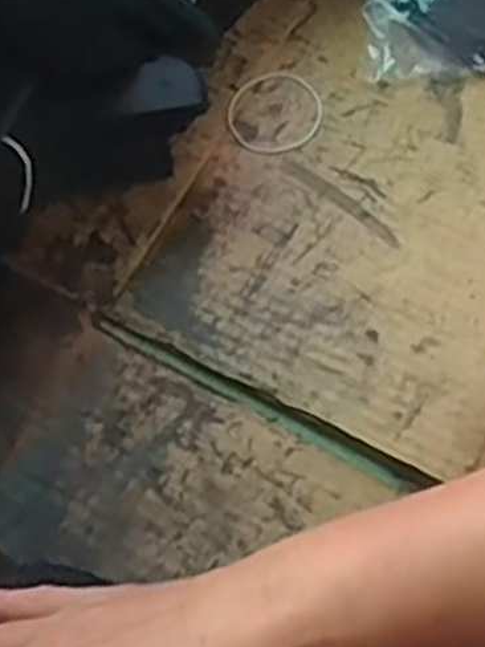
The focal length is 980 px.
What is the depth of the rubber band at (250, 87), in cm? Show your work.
Endpoints: (226, 113), (323, 113)
Physical size ≈ 5.7 cm
Size in pixels = 323 − 226 = 97 px
Distance = focal length × physical size ÷ size in pixels = 980 × 5.7 ÷ 97 = 57.6 cm
